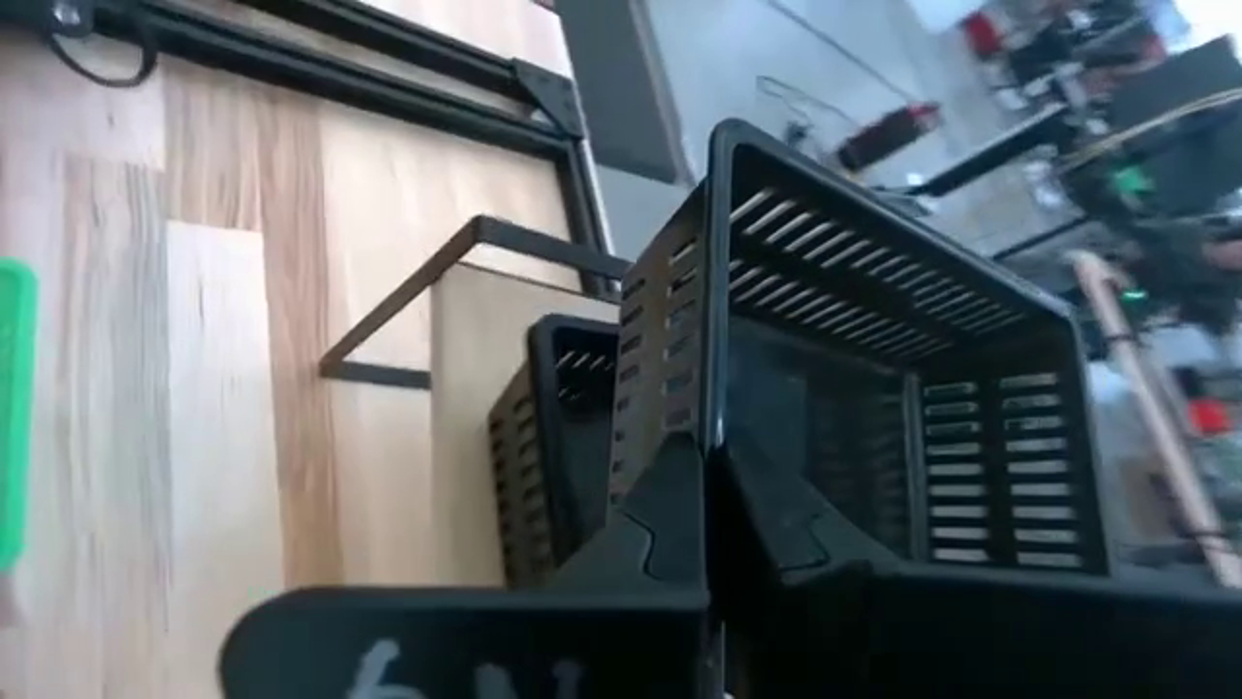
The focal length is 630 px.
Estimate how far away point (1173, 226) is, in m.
2.07
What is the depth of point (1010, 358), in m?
0.21
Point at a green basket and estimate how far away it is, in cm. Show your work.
Pixel: (20, 284)
Edge pixels: (18, 263), (18, 556)
Size in the image = 556 - 263 = 293 px
Actual size ≈ 10.5 cm
Distance from the camera = focal length × actual size / size in the image = 630 × 10.5 / 293 = 22.6 cm
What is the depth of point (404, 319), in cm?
39.2
